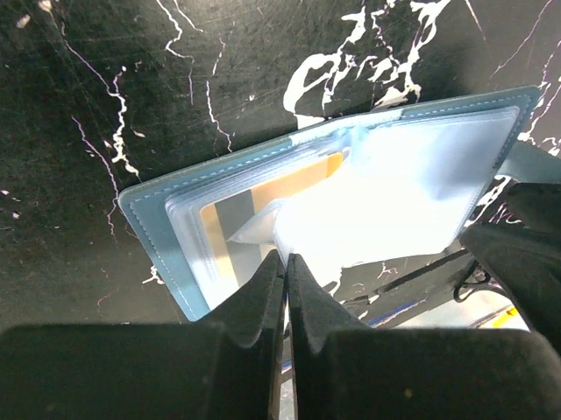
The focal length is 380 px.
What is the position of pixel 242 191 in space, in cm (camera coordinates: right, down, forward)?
(-1.3, -0.7, 13.5)

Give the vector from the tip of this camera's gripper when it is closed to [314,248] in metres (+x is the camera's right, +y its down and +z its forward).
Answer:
(0.013, -0.002, 0.020)

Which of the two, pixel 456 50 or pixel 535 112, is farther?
pixel 535 112

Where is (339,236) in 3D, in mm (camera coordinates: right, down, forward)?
(28, 13, 179)

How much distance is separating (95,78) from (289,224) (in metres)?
0.09

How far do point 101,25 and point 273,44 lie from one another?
0.04 metres

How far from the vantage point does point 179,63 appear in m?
0.09

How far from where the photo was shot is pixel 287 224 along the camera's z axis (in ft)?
0.50

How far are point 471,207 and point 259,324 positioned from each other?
14.5 cm

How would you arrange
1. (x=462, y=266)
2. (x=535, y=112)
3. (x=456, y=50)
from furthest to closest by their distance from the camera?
1. (x=462, y=266)
2. (x=535, y=112)
3. (x=456, y=50)

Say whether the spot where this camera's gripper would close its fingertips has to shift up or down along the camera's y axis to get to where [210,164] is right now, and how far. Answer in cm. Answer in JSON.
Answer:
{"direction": "up", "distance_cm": 3.4}

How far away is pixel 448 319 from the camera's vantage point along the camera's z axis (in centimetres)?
47.5

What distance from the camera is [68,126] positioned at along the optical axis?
0.09 meters

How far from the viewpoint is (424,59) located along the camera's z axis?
0.13 m

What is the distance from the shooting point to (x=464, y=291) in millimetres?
410

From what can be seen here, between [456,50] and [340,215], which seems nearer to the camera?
[456,50]

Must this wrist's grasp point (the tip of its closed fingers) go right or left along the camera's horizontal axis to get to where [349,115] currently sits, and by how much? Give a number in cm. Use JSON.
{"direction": "right", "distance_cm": 2.3}

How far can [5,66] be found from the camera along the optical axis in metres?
0.08

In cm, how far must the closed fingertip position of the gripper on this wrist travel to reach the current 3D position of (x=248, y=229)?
1.9

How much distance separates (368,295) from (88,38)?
0.28 meters

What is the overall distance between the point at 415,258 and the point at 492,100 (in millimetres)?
168

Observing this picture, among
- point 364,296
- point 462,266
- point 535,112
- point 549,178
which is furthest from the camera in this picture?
point 462,266

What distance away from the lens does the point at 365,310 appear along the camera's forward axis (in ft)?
1.13

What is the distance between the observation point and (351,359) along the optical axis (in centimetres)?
3.1

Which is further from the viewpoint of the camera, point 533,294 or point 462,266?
point 462,266

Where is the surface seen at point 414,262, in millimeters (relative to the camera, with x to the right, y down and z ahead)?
(106, 42, 296)

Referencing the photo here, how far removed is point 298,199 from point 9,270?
100 millimetres
